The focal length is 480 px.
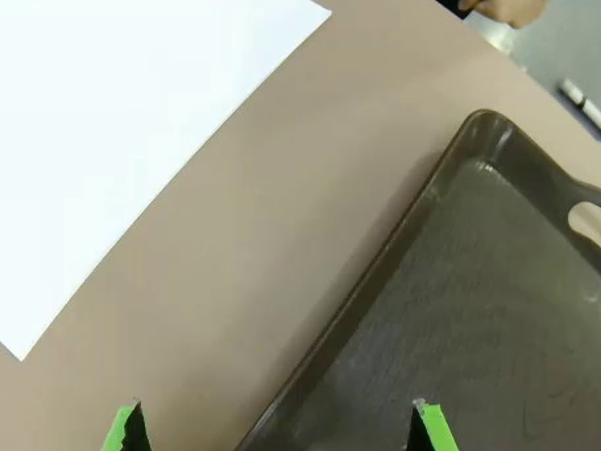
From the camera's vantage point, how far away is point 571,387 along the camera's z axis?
0.270 metres

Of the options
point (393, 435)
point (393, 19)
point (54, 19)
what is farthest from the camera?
point (393, 19)

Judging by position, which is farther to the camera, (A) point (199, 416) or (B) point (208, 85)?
(B) point (208, 85)

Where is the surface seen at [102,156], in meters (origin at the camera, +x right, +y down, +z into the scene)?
(-0.113, -0.042, 0.255)

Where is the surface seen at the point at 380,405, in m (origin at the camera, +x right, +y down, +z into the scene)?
(0.044, 0.097, 0.243)

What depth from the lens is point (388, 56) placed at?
31.3cm

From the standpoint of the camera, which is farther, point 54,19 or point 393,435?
point 54,19

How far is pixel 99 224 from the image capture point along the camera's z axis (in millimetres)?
244

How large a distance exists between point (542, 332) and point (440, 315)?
0.078 metres

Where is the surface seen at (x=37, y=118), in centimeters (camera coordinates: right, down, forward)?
(-15.7, -6.9, 25.3)

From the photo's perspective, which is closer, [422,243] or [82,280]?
[82,280]

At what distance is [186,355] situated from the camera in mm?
235

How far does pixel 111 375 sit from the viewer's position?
0.224 m

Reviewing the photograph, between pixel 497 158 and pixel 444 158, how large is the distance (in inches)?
2.36

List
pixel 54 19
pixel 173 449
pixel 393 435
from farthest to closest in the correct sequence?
pixel 54 19 → pixel 393 435 → pixel 173 449

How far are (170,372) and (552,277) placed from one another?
0.248m

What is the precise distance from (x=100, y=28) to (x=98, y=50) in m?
0.019

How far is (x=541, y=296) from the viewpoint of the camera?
282 mm

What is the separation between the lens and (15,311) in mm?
221

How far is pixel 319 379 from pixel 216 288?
73mm

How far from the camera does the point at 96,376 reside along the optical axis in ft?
0.728

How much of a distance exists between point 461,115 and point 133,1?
0.237 meters

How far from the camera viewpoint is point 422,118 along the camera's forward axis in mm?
304
